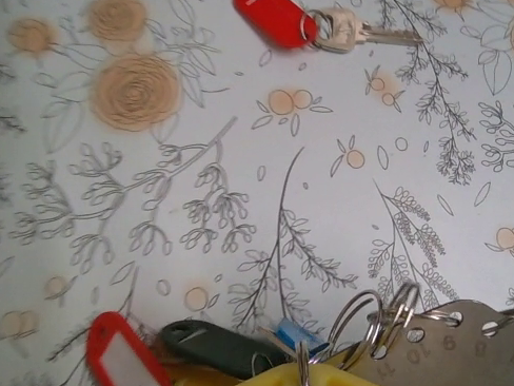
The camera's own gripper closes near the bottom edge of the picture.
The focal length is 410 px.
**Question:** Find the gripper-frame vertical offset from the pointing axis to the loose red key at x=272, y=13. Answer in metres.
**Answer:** The TCP, moving up or down in the gripper's own frame to center on the loose red key at x=272, y=13, needs to go 0.081 m up.

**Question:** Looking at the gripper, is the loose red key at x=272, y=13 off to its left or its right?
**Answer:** Measured against the claw, the loose red key at x=272, y=13 lies left.

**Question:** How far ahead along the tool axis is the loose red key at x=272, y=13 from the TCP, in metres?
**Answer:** Projected onto the approach axis, the distance from the fingertips to the loose red key at x=272, y=13 comes to 0.151 m.

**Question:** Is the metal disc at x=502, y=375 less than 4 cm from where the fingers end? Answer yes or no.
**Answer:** No

